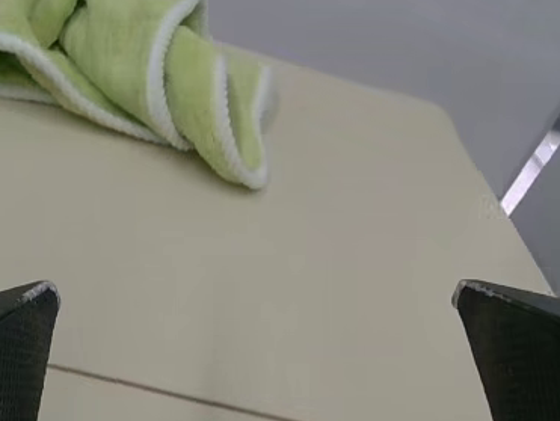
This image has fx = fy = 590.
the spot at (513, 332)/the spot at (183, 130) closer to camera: The spot at (513, 332).
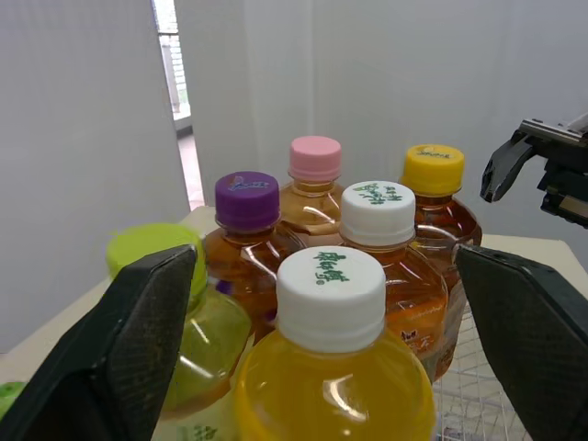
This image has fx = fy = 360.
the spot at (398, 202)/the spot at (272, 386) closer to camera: The spot at (272, 386).
